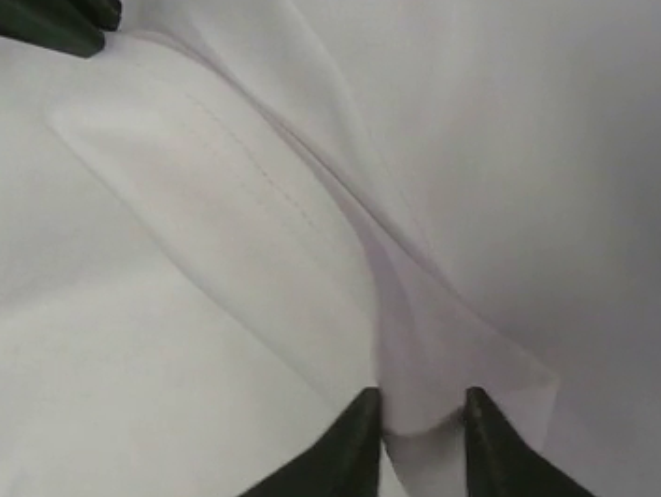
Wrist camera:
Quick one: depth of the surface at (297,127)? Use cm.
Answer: 18.6cm
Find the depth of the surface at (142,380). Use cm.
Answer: 23.2cm
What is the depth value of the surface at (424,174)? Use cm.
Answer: 17.3cm
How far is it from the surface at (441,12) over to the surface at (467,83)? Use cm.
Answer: 1.7cm
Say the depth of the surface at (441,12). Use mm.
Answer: 167mm
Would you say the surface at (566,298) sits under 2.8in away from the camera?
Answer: No
